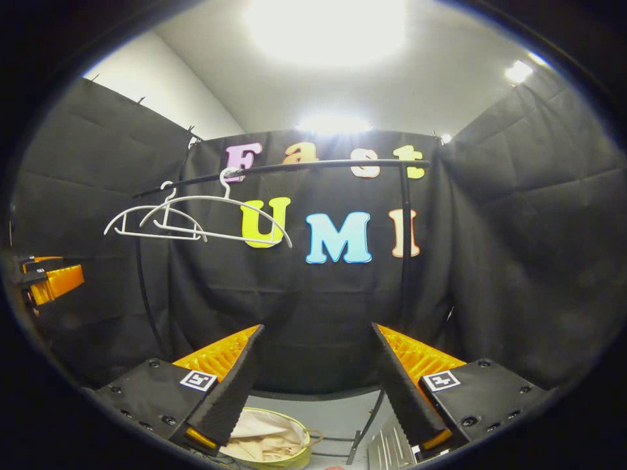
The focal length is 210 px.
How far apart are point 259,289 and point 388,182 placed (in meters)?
0.98

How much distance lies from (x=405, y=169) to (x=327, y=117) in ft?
8.06

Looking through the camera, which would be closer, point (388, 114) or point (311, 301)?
point (311, 301)

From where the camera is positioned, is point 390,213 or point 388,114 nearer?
point 390,213

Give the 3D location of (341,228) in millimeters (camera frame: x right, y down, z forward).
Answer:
(149, -41, 1089)

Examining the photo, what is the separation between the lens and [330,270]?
105.0 centimetres

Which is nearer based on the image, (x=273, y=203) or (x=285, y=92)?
(x=273, y=203)

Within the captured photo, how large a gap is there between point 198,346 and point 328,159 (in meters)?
1.54

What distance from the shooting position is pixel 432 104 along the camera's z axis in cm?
169.5

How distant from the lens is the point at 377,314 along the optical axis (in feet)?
3.23

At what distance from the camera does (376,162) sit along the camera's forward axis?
39.8 centimetres

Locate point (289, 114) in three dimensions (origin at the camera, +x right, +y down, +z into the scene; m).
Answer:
(-0.317, -1.746, 2.241)

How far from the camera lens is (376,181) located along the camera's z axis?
43.66 inches

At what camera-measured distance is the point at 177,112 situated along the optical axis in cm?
139.3

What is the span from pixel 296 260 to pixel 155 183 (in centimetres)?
107.4

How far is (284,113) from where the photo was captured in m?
2.21

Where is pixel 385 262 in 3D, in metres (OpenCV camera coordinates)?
(0.373, 0.158, 1.024)

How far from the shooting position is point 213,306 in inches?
40.09

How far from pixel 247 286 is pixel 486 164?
1.36 m

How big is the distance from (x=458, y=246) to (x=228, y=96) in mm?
2785

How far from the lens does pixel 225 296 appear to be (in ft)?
3.38
